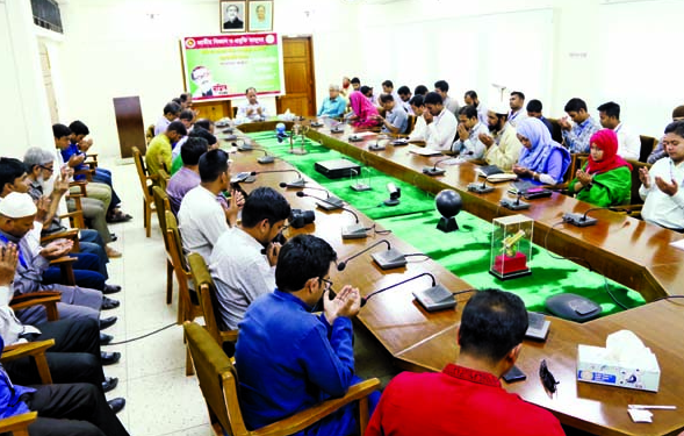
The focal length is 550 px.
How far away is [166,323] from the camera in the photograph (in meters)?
3.39

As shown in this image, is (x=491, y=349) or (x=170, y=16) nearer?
(x=491, y=349)

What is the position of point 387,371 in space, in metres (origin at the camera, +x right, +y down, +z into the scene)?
(0.19, 0.66, 2.34)

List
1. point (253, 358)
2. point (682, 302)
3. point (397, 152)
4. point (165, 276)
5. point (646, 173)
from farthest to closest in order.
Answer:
1. point (397, 152)
2. point (165, 276)
3. point (646, 173)
4. point (682, 302)
5. point (253, 358)

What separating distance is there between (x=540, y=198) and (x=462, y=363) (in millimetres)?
2260

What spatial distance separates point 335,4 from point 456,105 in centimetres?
417

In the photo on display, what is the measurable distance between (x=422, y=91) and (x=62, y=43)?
5774 mm

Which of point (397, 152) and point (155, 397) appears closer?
point (155, 397)

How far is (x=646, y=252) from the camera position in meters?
2.48

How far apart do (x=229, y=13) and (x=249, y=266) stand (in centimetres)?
835

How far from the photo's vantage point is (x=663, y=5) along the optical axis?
16.4ft

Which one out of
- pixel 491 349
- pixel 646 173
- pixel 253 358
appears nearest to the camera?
pixel 491 349

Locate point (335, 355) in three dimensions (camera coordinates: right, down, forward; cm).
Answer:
(-2, 40, 161)

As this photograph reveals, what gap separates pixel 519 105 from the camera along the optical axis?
19.7 feet

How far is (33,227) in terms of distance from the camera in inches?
114

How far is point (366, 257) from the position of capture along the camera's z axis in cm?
254

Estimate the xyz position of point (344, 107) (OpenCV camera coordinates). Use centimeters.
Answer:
(4, -168, 833)

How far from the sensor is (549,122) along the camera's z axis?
230 inches

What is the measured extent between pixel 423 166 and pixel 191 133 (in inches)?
79.4

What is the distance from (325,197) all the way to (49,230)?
69.0 inches

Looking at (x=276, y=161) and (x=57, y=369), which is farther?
(x=276, y=161)

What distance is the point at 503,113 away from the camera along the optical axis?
15.5 ft

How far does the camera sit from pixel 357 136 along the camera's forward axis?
5.73 m
